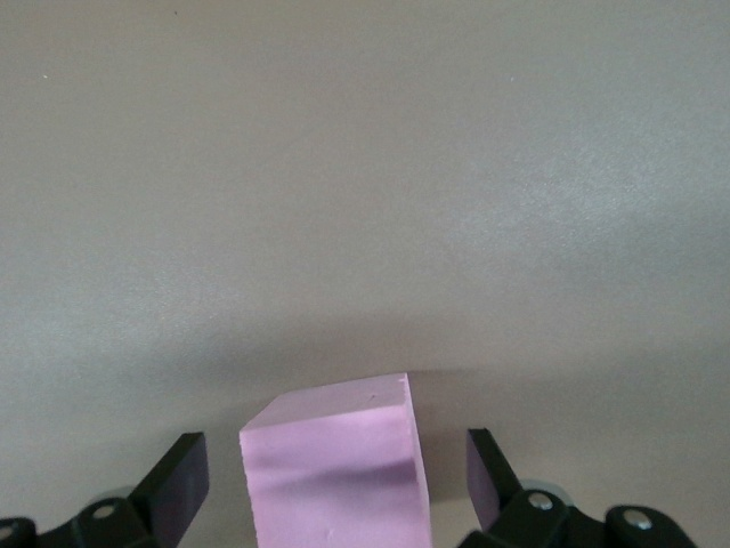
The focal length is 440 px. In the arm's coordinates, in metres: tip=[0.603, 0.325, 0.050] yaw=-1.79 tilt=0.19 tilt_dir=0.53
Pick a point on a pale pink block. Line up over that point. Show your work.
Pale pink block: pixel (338, 468)
Going straight down, the gripper lands at: (338, 436)
Offset right in the picture ≈ 0.003 m
Offset up in the picture ≈ -0.005 m
Picture right, in the arm's axes = (cos(yaw), sin(yaw)) = (cos(-1.79), sin(-1.79)) = (-0.217, -0.976)
Picture up, in the arm's axes = (-sin(yaw), cos(yaw)) = (0.976, -0.217)
Move = offset right * picture right + offset up * picture up = 0.003 * (-0.217, -0.976) + (-0.005) * (0.976, -0.217) = (-0.006, -0.002) m
Target = tip + move = (0.603, 0.325) + (-0.006, -0.002) = (0.597, 0.323) m
Length of the move = sqrt((-0.006)^2 + (-0.002)^2) = 0.006 m
Lined up before the move (within 0.02 m)? 0.006 < 0.02, so yes
